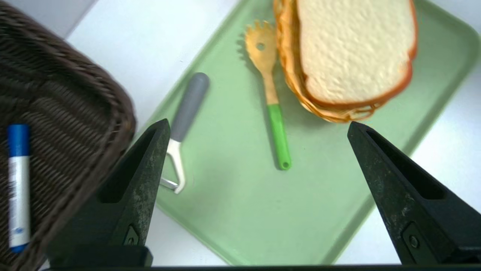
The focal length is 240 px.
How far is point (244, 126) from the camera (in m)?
0.295
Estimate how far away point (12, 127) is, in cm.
28.5
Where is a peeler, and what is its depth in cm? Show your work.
Pixel: (183, 124)
Edges: (170, 188), (197, 72)
Apparent span = √((197 − 170)² + (188 − 72)²) = 119 px
Physical span ≈ 14.3 cm
Distance from the camera = focal length × physical span ÷ apparent span = 240 × 14.3 ÷ 119 = 28.8 cm
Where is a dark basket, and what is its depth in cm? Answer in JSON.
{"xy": [67, 101], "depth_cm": 30.5}
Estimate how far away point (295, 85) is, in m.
0.253
